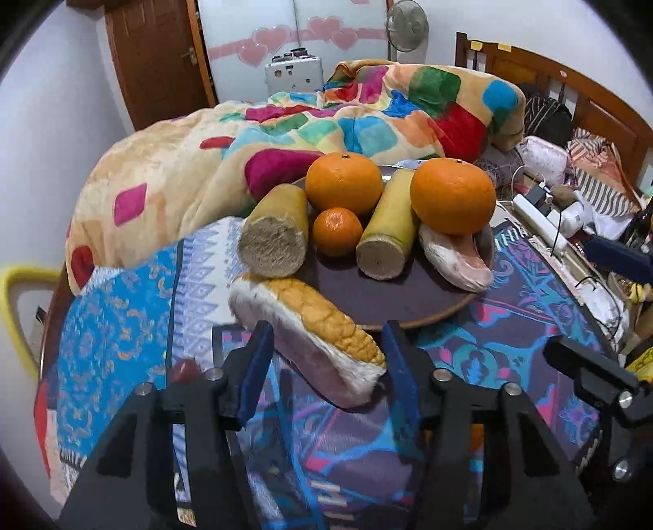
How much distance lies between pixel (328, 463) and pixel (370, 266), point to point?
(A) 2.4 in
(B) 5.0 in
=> (B) 5.0 in
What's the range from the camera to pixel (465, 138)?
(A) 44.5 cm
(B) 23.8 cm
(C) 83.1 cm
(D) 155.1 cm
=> (A) 44.5 cm
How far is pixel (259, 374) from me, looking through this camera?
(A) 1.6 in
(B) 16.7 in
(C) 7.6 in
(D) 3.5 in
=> (D) 3.5 in
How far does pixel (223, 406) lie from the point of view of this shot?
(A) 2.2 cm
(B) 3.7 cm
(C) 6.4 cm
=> (C) 6.4 cm
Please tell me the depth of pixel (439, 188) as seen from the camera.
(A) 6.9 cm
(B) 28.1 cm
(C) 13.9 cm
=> (C) 13.9 cm
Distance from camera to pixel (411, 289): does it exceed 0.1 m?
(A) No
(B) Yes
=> (B) Yes
